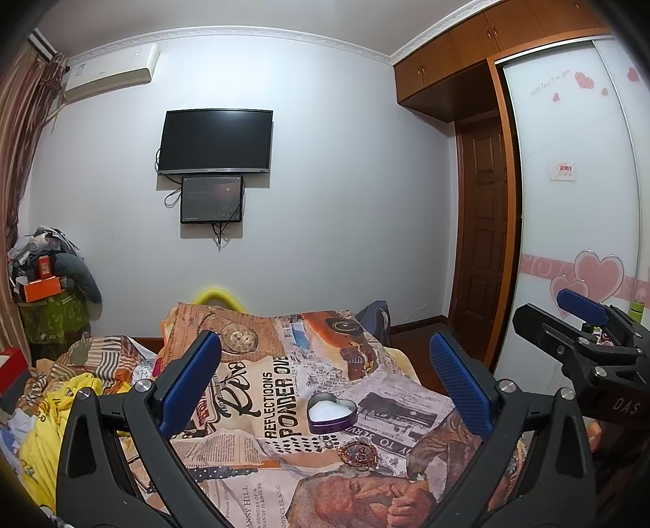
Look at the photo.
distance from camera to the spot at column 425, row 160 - 1.99 m
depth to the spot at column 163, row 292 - 1.39 m
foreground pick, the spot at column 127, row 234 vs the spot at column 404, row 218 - The spot at column 127, row 234
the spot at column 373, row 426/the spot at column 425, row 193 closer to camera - The spot at column 373, row 426
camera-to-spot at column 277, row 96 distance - 1.47 m
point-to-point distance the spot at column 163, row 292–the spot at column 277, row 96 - 1.56 m
